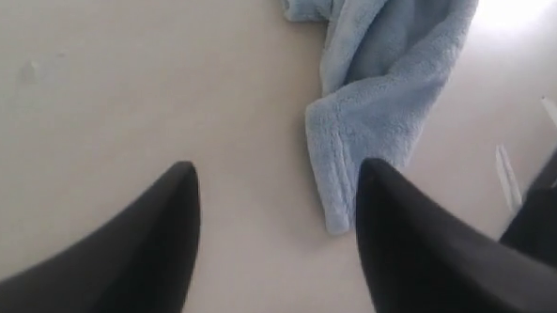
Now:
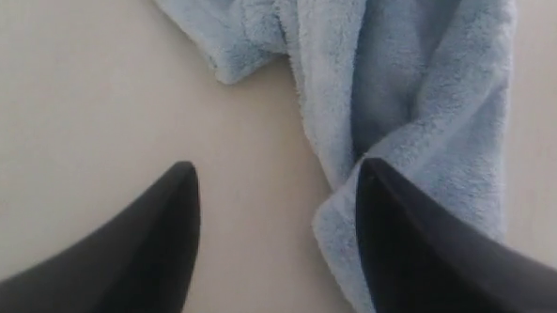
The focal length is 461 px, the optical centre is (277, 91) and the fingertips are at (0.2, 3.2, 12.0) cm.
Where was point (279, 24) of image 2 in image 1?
out of view
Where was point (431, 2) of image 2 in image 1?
[421, 21]
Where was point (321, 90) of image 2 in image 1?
[341, 41]
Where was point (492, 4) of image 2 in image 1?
[451, 31]
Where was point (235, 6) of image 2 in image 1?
out of view
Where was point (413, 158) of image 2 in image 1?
[375, 92]
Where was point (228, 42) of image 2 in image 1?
out of view
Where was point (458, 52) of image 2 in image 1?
[423, 50]
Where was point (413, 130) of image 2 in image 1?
[381, 79]
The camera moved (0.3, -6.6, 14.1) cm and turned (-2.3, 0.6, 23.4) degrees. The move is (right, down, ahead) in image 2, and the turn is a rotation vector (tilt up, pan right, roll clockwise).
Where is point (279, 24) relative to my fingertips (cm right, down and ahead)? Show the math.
Same point in image 1: out of view, so can't triangulate
Estimated depth ≈ 22.8 cm
Right of the camera = (x - centre x) × depth / focal length = (279 - 277) × 22.8 / 461 = 0.1 cm
Down from the camera = (y - centre y) × depth / focal length = (24 - 91) × 22.8 / 461 = -3.3 cm
Offset = (right, down, depth) - fingertips = (0.1, -3.3, 22.8) - (0.2, 3.2, 12.0) = (-0.1, -6.5, 10.8) cm
Would closing now pinch that exact spot? no
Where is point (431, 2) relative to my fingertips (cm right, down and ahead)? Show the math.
Same point in image 1: (421, 21)
Lens distortion: small
With the camera's turn undone = (421, 21) rotated by (2.3, -0.6, -23.4) degrees = (374, -48)
Parallax in x = 374 - 431 = -57 px
Pixels from centre = 374 - 277 = 97 px
Depth = (focal length × move right - pixels from centre × move ahead) / parallax = (461 × 0.3 - 97 × 14.1) / (-57) = (138.3 - 1367.7) / (-57) = -1229.4 / (-57) = 21.6 cm
Right of the camera = (x - centre x) × depth / focal length = (431 - 277) × 21.6 / 461 = 7.2 cm
Down from the camera = (y - centre y) × depth / focal length = (2 - 91) × 21.6 / 461 = -4.2 cm
Offset = (right, down, depth) - fingertips = (7.2, -4.2, 21.6) - (0.2, 3.2, 12.0) = (7.0, -7.4, 9.6) cm
Would closing now pinch that exact spot? no
